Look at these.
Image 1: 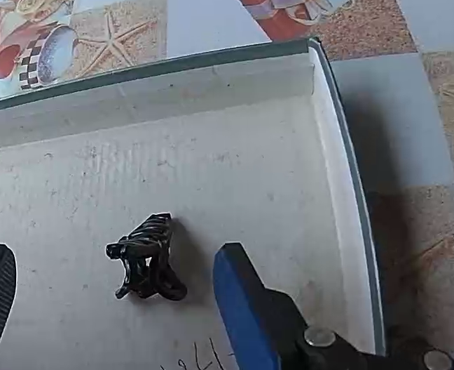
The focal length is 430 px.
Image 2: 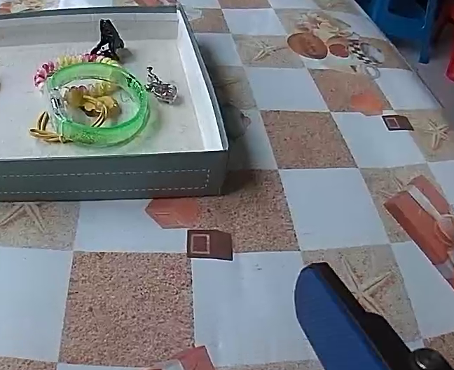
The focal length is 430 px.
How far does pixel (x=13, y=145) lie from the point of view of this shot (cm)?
26.5

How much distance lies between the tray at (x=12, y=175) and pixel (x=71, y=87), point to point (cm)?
10.2

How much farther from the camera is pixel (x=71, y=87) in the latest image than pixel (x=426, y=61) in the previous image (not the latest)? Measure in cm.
11.1

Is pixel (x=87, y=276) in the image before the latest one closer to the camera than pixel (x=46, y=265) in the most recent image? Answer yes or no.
Yes

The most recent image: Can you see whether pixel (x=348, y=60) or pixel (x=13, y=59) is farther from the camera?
pixel (x=348, y=60)

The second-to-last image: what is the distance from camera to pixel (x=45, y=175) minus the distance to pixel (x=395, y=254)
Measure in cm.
3.4

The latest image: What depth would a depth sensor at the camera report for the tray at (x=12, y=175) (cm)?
22.0

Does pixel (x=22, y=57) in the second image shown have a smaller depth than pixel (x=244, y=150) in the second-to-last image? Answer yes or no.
No

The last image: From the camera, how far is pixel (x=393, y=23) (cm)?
162.8

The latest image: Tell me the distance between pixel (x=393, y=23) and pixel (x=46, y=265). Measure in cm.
177.4

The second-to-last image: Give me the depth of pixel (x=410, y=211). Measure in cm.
16.3

